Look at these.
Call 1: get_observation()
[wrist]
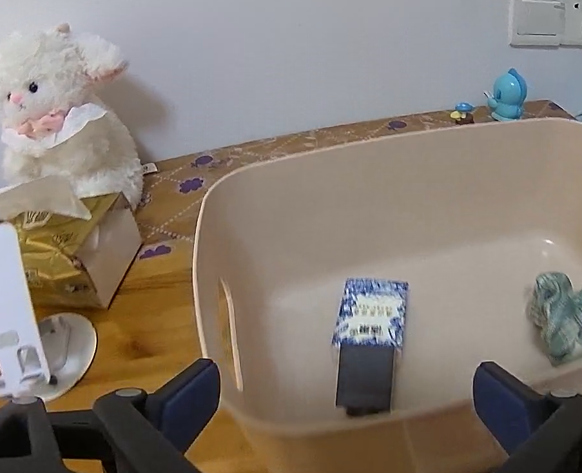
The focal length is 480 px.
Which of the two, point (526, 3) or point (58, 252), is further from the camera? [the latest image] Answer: point (526, 3)
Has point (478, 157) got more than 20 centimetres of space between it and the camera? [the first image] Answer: yes
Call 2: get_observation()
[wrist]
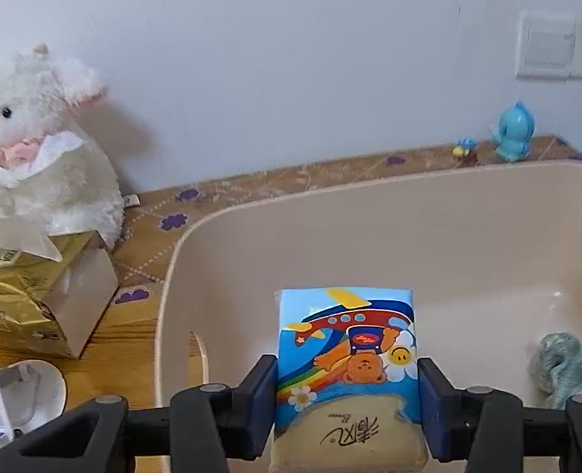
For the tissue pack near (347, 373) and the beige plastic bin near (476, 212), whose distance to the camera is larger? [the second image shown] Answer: the beige plastic bin
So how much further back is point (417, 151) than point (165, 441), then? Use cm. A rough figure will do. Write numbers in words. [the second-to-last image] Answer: twenty-five centimetres
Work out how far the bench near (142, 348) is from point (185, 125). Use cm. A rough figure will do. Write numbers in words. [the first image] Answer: thirty-two centimetres
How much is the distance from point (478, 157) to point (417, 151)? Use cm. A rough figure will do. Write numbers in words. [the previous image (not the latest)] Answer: five centimetres
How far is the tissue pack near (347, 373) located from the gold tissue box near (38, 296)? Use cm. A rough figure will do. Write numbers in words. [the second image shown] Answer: twenty-nine centimetres
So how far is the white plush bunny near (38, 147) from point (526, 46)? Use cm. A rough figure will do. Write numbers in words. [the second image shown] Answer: fifty-eight centimetres
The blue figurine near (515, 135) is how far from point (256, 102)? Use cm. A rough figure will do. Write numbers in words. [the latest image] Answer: thirty-one centimetres
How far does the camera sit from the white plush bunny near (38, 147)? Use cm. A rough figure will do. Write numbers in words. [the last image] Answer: forty-one centimetres
